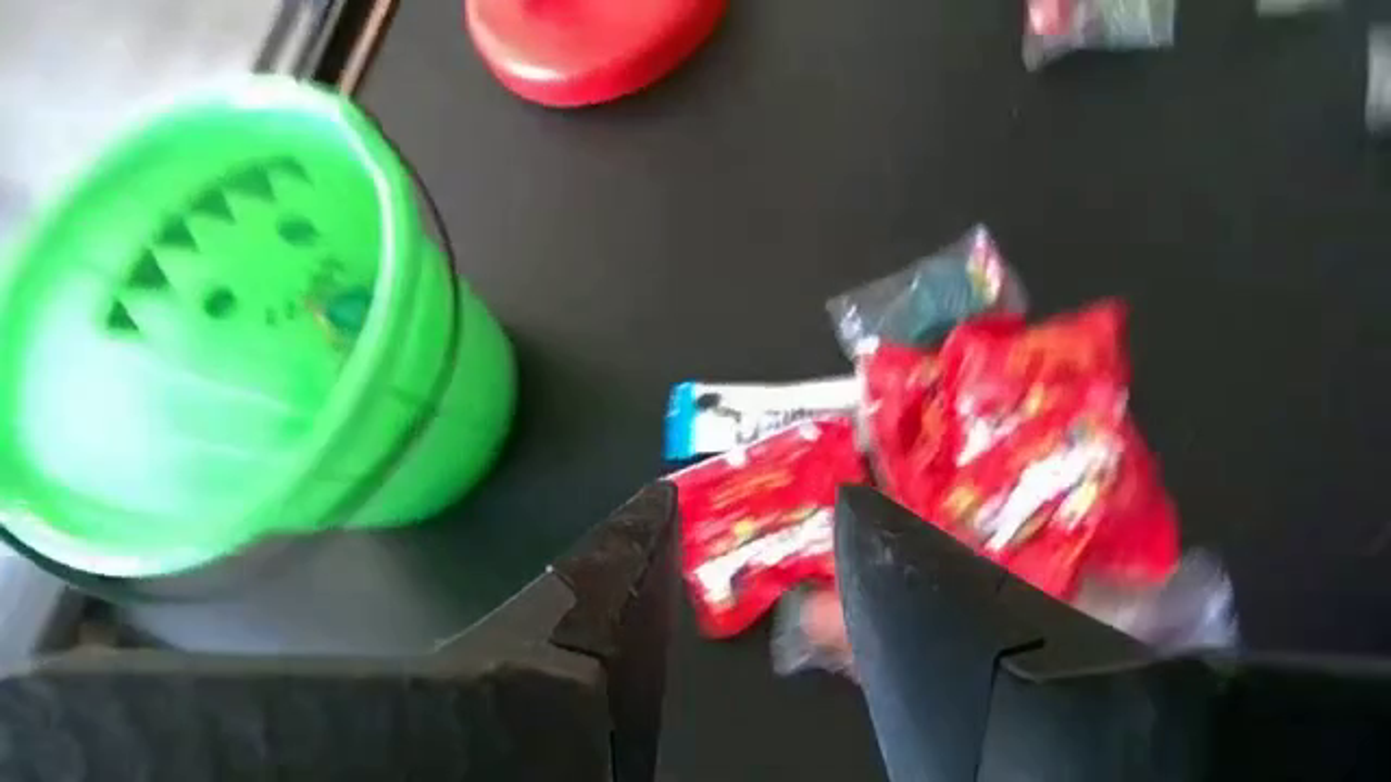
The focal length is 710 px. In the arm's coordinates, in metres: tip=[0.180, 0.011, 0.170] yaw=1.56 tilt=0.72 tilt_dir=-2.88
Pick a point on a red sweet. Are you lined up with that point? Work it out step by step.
Red sweet: at (748, 541)
Spot straight below the gripper: (835, 596)
Offset right in the picture ~ -0.032 m
Offset up in the picture ~ 0.020 m
Picture right, in the arm's axes = (cos(yaw), sin(yaw)) = (cos(1.56), sin(1.56)) = (0.011, 1.000)
Picture up, in the arm's axes = (-sin(yaw), cos(yaw)) = (-1.000, 0.011)
Move = offset right * picture right + offset up * picture up = -0.032 * (0.011, 1.000) + 0.020 * (-1.000, 0.011) = (-0.020, -0.032) m
Target = tip + move = (0.180, 0.011) + (-0.020, -0.032) = (0.160, -0.021) m
Length of the move = sqrt((-0.020)**2 + (-0.032)**2) = 0.038 m
Lined up (within 0.02 m)? 0.038 >= 0.02, so no
